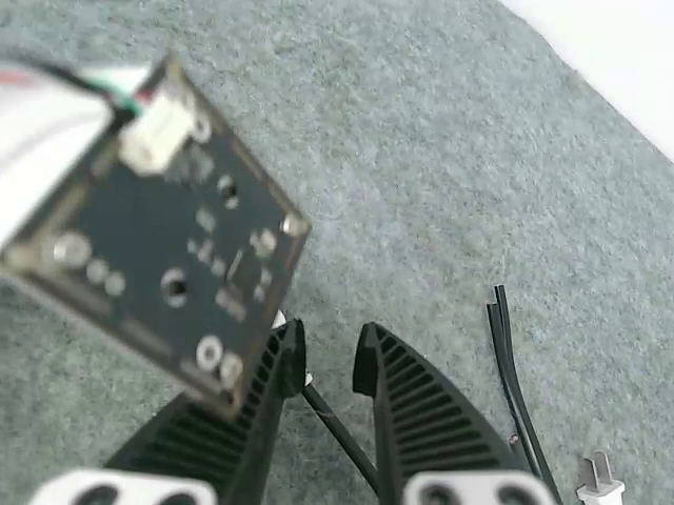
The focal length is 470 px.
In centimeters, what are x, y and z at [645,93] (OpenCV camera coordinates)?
(25.6, -13.8, 40.9)

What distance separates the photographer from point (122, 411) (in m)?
0.16

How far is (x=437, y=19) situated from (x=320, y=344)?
0.827ft

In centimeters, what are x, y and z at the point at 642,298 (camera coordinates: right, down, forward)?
(20.7, 3.2, 33.5)

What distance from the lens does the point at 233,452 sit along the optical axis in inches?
3.28

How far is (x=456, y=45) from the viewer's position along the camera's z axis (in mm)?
332

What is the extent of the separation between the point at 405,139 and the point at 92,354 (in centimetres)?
19.2

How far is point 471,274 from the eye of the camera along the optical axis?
10.25 inches

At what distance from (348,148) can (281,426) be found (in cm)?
14.0

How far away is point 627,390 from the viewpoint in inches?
11.47

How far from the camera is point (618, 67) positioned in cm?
40.2

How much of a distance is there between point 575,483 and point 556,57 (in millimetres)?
328

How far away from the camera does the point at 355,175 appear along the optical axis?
0.24 m

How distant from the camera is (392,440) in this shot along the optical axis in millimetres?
88

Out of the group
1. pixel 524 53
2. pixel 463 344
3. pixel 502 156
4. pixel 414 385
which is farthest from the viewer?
pixel 524 53

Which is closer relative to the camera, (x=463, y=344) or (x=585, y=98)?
(x=463, y=344)

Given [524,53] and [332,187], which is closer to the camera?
[332,187]

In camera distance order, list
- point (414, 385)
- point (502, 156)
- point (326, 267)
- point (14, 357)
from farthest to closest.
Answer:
point (502, 156)
point (326, 267)
point (14, 357)
point (414, 385)

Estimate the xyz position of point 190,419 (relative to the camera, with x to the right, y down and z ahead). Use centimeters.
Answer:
(-3.0, 3.1, 8.9)

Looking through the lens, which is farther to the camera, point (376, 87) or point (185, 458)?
point (376, 87)

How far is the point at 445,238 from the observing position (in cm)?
26.0

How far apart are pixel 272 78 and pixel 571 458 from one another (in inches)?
9.83

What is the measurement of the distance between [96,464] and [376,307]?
12.4 centimetres
